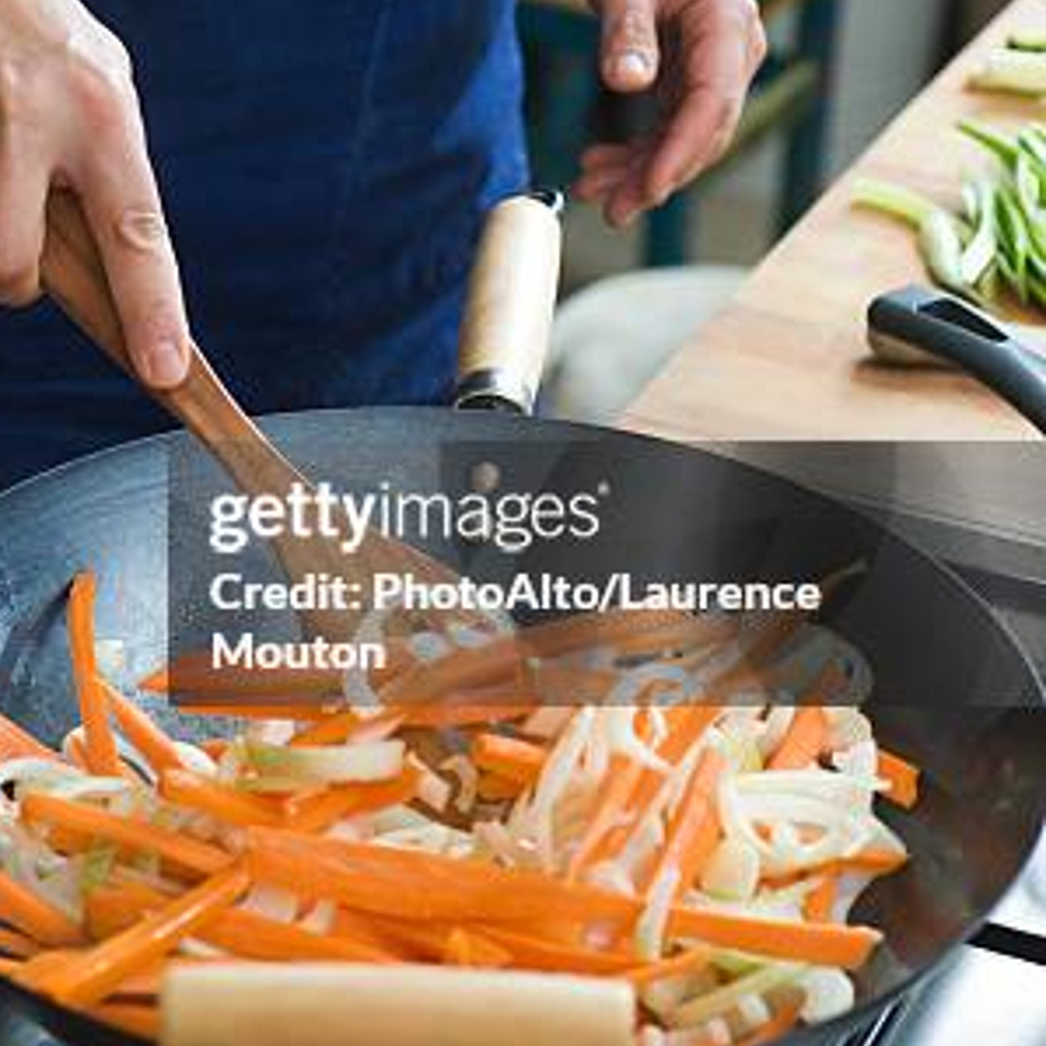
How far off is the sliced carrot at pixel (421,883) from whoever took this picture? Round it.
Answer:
Approximately 117 centimetres.
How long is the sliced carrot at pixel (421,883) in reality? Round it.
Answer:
About 10 centimetres.
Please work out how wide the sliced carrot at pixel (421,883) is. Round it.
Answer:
About 2 centimetres across.
